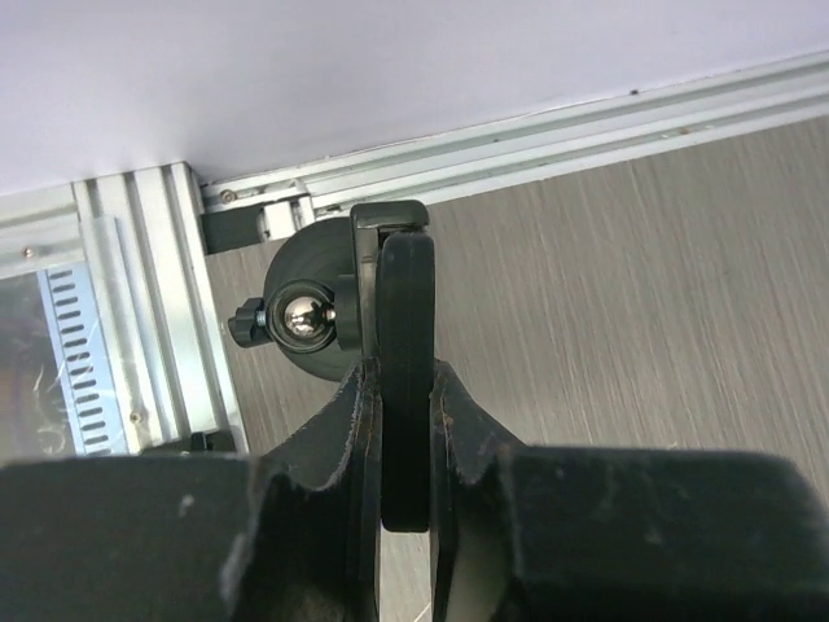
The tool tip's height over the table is 10.3 inches.
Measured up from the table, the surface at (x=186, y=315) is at 0.0 inches.
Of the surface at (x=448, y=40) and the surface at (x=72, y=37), the surface at (x=448, y=40) is lower.
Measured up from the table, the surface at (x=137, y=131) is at 2.2 inches.
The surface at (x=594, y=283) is 0.0 inches above the table.
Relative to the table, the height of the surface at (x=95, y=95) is 4.1 inches.
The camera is 16.2 inches above the table.
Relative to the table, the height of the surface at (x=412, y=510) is 11.5 inches.
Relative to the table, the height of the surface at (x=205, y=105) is 2.9 inches.
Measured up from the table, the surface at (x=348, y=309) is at 9.5 inches.
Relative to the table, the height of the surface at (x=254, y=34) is 5.3 inches.
